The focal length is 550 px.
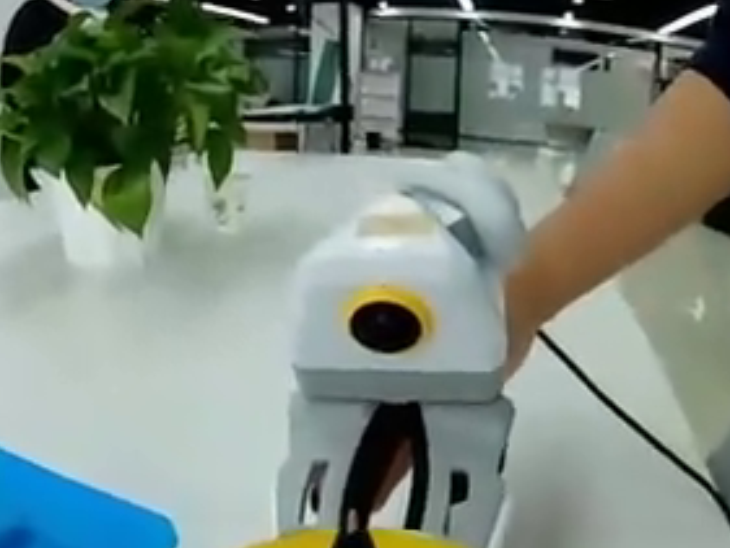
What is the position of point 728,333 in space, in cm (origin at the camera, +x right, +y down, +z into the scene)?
(199.1, 31.7, 251.4)

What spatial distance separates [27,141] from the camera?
1.559 feet

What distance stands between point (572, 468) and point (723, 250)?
4907 mm

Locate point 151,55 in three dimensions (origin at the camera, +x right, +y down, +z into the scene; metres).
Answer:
(-0.214, -0.222, 0.496)

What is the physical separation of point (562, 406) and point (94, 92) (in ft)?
1.63

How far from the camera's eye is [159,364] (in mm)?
407

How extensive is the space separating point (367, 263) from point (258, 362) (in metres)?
0.28

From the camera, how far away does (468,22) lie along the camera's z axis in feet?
17.60

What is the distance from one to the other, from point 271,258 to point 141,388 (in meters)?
0.33

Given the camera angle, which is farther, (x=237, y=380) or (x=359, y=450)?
(x=237, y=380)

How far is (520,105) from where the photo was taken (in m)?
5.45

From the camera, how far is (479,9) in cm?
534.2

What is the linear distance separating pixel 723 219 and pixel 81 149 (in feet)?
17.77

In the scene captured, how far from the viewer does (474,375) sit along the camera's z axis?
183 mm

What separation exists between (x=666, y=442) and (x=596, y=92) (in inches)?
230.27

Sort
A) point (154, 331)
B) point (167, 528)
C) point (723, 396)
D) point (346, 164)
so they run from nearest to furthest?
1. point (167, 528)
2. point (154, 331)
3. point (346, 164)
4. point (723, 396)

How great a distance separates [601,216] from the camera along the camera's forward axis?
0.863 feet

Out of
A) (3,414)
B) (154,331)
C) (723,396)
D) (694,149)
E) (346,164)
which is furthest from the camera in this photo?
(723,396)

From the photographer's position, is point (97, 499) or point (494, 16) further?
point (494, 16)

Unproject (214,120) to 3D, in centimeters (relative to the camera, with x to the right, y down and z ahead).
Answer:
(-16.1, -16.6, 56.0)

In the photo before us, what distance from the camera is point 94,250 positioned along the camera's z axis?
23.88 inches

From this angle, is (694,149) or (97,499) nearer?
(97,499)

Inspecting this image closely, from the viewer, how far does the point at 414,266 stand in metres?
0.17
